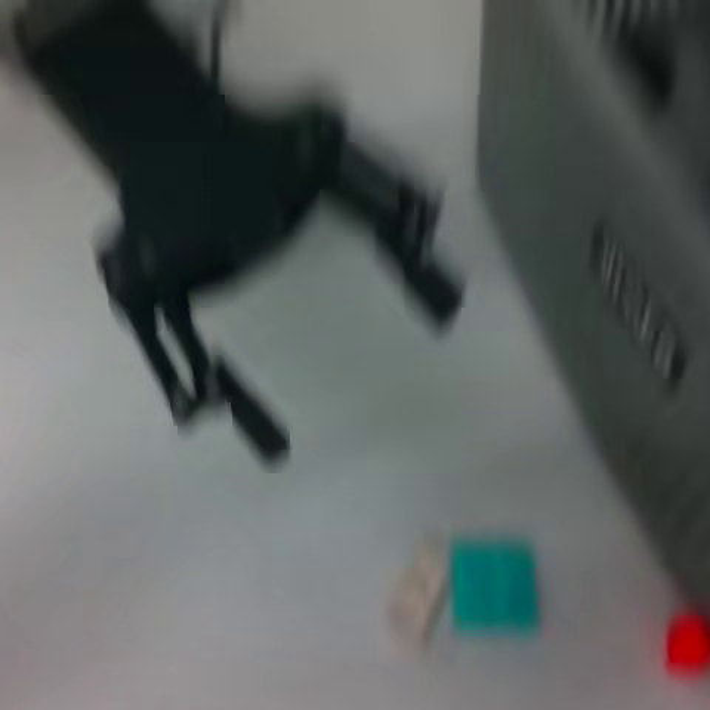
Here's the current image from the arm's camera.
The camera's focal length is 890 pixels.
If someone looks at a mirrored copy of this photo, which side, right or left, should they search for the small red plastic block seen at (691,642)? left
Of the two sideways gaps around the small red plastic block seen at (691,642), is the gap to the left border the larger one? yes
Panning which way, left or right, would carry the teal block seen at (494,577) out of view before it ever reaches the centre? left
